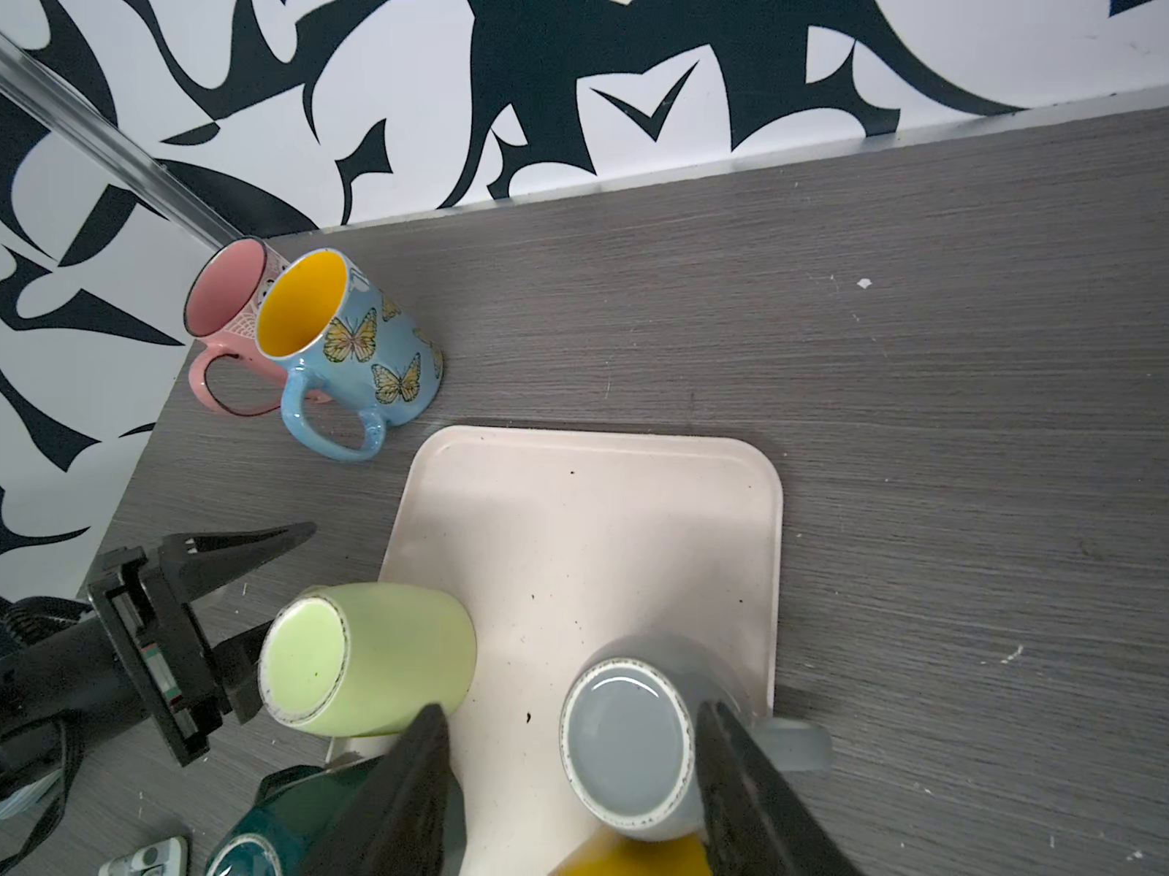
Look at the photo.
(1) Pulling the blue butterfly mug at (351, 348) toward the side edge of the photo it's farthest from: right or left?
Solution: right
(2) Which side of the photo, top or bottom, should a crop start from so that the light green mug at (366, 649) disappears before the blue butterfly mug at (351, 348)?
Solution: bottom
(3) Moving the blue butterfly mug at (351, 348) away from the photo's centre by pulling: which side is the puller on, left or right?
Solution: left
